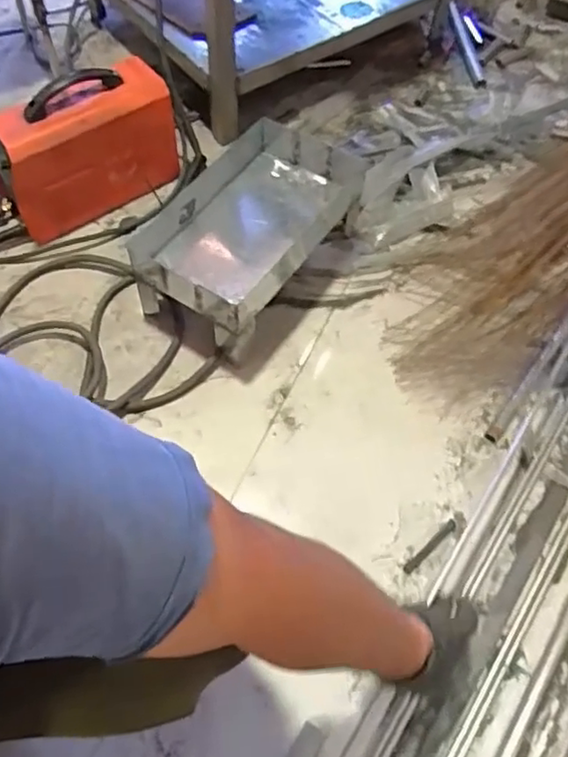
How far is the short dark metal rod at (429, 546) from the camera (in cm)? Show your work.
Endpoints: (402, 571), (456, 522)
Real size: about 10.0 cm
Apparent size = sqrt((456 - 402)^2 + (571 - 522)^2) = 73 px
Focal length: about 630 px
Depth = focal length * real size / apparent size = 630 * 10.0 / 73 = 86.3 cm
